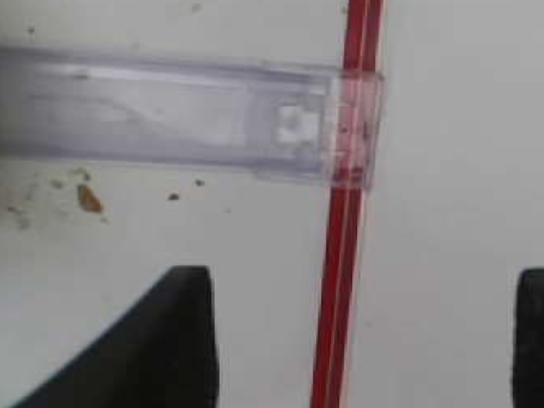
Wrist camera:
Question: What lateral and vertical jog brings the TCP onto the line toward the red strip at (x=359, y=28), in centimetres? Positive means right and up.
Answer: [-0.1, +0.8]

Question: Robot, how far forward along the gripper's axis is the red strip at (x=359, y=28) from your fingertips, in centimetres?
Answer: 13.5

